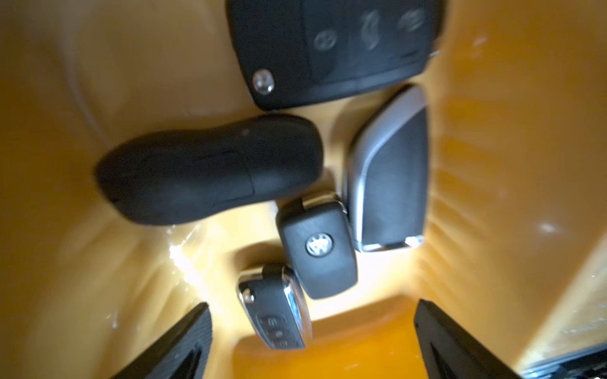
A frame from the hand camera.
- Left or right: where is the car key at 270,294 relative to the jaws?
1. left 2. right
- 1. left
